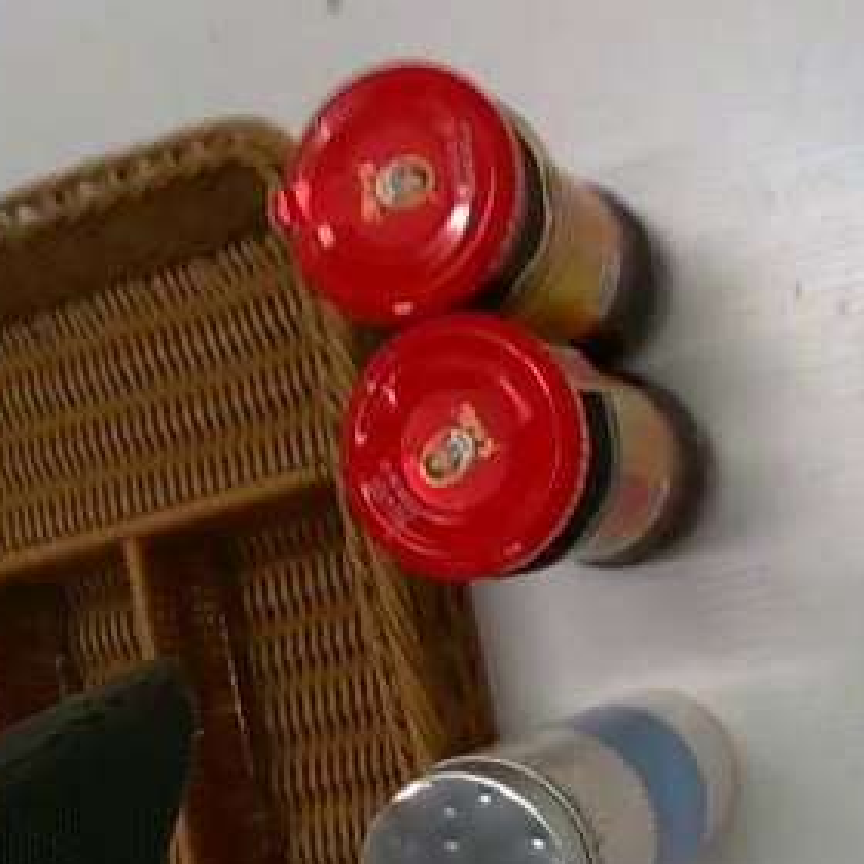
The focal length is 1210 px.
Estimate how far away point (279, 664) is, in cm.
46.4
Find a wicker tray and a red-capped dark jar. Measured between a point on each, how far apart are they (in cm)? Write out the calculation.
Wicker tray: pixel (26, 442), depth: about 50.6 cm
Red-capped dark jar: pixel (424, 205), depth: about 29.9 cm
Offset across the image: about 20.2 cm
Depth offset = 50.6 - 29.9 = 20.7 cm
Straight-line distance = sqrt(offset across the image^2 + depth offset^2) = sqrt(20.2^2 + 20.7^2) = 28.9 cm
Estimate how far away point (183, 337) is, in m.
0.477
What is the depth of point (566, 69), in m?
0.430
